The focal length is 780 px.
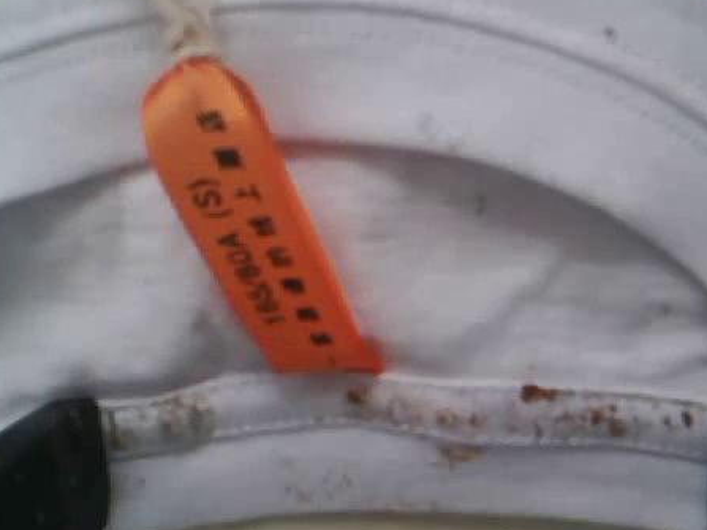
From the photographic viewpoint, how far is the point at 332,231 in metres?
0.10

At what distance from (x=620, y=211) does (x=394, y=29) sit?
39 mm

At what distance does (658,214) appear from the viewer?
0.10 meters

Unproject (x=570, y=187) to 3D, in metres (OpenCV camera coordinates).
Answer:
(0.029, -0.010, 0.102)

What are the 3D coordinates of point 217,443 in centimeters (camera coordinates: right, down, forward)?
(-2.0, 2.6, 11.8)

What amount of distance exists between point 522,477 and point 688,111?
0.187 ft

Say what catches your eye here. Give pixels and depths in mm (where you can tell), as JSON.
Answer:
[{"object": "back collar band", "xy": [412, 435]}, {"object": "orange neck tag", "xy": [261, 244], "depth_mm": 95}]

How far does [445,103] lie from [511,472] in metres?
0.06

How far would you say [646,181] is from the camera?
10.2 centimetres

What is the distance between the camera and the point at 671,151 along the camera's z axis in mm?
102

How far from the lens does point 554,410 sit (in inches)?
4.36

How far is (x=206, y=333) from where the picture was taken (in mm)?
112

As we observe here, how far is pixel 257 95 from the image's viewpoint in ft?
0.33

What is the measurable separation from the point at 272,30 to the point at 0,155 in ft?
0.13

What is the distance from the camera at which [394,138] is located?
0.10 m
